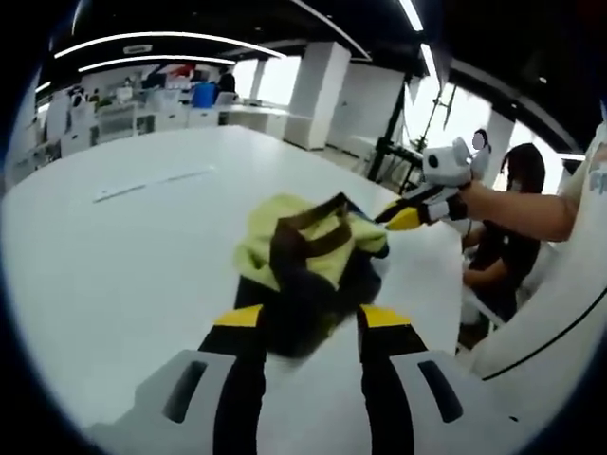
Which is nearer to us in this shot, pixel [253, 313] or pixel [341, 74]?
Pixel [253, 313]
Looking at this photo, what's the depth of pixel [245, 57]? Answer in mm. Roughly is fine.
Approx. 3793 mm
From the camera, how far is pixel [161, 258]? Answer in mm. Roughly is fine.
Approx. 313 mm
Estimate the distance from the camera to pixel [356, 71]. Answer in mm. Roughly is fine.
Approx. 3751 mm
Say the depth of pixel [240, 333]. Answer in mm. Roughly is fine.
Approx. 75 mm
